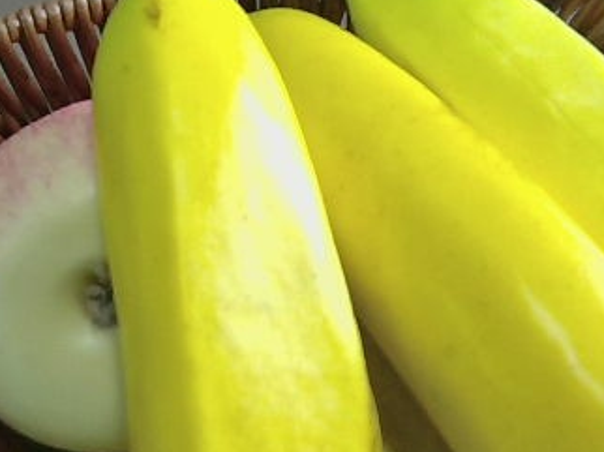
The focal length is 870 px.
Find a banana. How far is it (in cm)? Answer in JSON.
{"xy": [250, 402], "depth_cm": 12.4}
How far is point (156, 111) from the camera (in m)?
0.138
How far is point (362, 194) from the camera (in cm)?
16.1
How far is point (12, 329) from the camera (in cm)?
17.3
